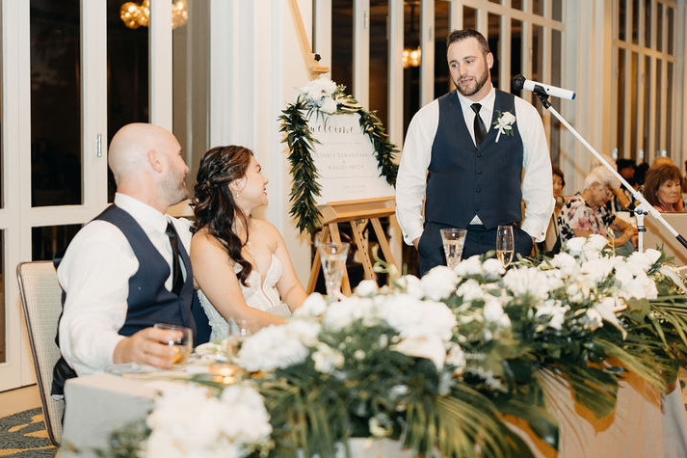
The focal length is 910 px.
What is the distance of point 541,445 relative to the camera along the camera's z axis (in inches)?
77.8

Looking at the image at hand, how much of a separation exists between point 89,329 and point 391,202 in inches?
143

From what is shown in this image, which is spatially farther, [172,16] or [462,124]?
[172,16]

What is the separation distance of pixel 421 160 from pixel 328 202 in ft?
3.25

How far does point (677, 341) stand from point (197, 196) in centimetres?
169

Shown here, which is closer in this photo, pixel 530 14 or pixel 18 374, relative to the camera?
pixel 18 374

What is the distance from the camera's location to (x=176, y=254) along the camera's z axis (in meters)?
2.55

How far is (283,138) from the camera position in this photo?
5.48 metres

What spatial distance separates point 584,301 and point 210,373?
2.97 feet

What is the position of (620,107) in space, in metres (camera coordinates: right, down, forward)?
(3.39, -1.49, 11.31)

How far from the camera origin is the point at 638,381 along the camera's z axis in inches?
99.0

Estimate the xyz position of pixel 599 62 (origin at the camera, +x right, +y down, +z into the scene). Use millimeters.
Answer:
(2799, -1826, 10046)

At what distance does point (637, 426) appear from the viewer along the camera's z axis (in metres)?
2.57

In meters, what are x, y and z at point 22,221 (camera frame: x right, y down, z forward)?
(-1.67, -0.04, 4.66)

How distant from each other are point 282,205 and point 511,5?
4090 mm

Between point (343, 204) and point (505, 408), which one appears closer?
point (505, 408)

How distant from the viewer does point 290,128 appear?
501 cm

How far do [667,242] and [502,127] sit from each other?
2.63 m

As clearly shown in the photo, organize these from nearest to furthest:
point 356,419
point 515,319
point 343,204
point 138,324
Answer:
1. point 356,419
2. point 515,319
3. point 138,324
4. point 343,204

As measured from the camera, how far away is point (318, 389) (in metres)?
1.49

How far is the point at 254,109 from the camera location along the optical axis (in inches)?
220

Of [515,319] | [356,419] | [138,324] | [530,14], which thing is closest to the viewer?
[356,419]

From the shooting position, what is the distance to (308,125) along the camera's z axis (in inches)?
198
